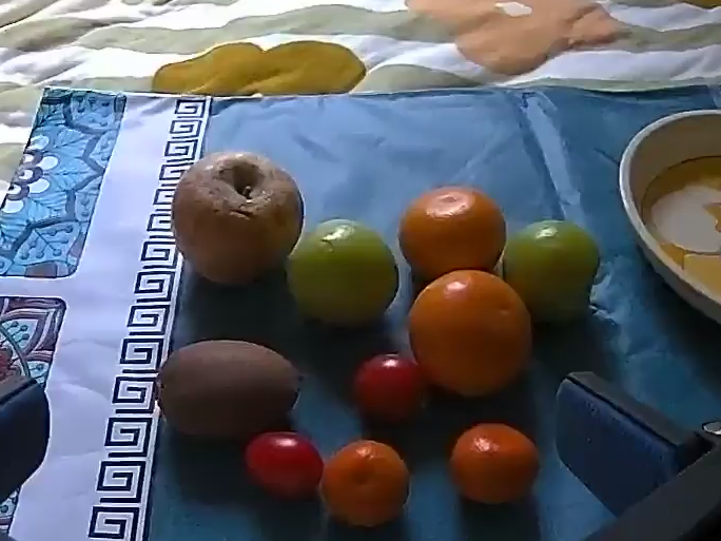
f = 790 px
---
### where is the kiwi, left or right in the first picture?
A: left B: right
A: left

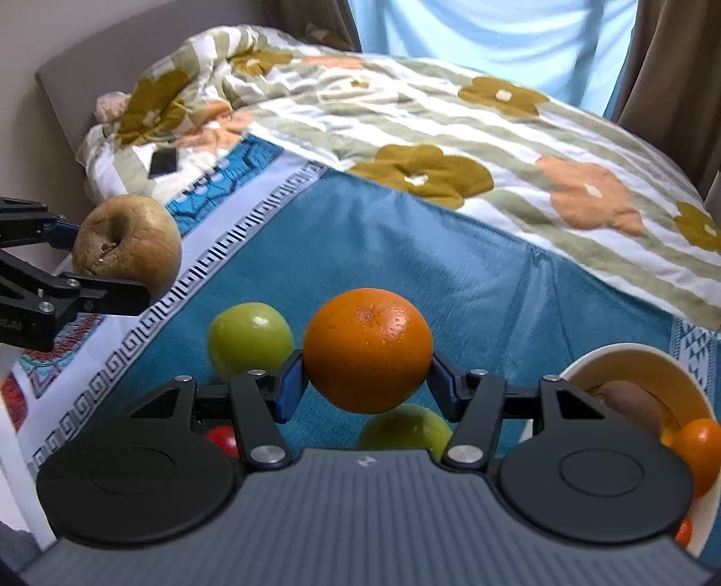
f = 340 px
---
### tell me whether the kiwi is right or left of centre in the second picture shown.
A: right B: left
A: right

